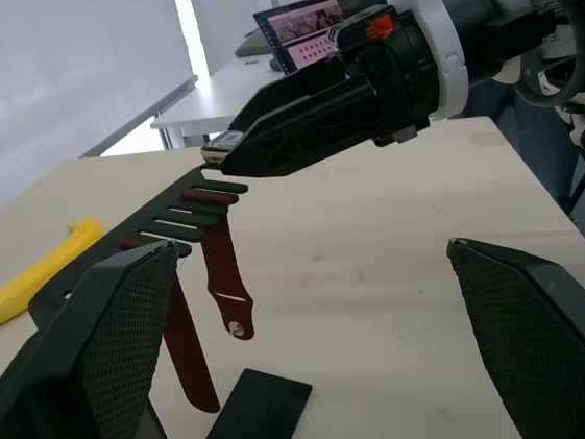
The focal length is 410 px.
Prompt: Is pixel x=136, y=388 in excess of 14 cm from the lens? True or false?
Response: False.

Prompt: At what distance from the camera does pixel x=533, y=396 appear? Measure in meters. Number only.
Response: 0.073

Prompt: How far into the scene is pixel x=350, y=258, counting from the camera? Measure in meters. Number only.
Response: 0.419

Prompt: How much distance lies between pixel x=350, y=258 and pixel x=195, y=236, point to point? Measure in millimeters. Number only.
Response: 277

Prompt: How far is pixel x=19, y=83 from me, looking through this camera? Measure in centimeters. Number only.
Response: 88.4

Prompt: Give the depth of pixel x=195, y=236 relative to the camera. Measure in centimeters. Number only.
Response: 16.1

